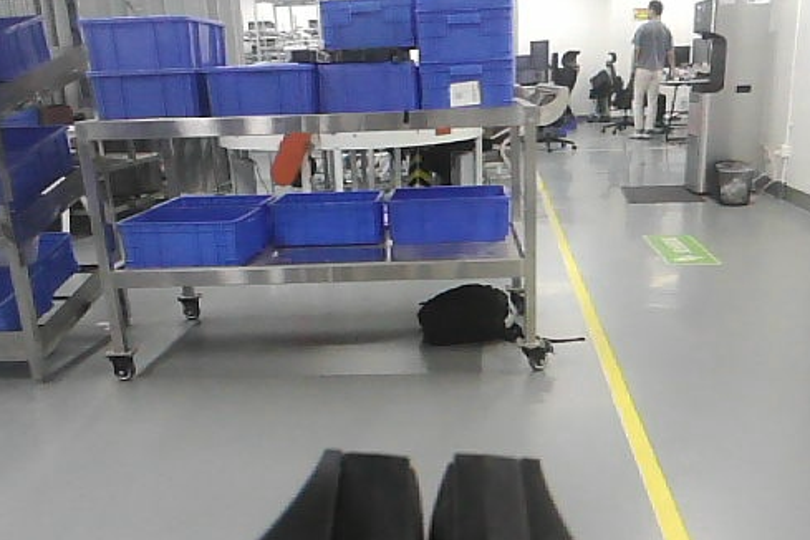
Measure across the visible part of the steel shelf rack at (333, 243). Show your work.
Actual size ≈ 139.8 cm
Edge pixels: (98, 254), (535, 235)
Apparent size = sqrt((535 - 98)^2 + (254 - 235)^2) = 437 px
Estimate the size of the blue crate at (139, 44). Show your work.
Actual size ≈ 43.8 cm
Edge pixels: (86, 44), (224, 44)
Apparent size = 224 - 86 = 138 px
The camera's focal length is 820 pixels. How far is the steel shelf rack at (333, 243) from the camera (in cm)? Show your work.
Depth = focal length * actual size / apparent size = 820 * 139.8 / 437 = 262.3 cm
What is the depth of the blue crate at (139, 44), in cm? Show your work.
Depth = focal length * actual size / apparent size = 820 * 43.8 / 138 = 260.3 cm
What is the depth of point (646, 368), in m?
2.657
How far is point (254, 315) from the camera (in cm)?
336.5
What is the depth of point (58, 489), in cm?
202.8
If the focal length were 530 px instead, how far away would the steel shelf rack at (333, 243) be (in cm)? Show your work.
Depth = focal length * actual size / apparent size = 530 * 139.8 / 437 = 169.6 cm
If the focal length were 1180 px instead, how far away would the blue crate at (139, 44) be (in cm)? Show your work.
Depth = focal length * actual size / apparent size = 1180 * 43.8 / 138 = 374.5 cm
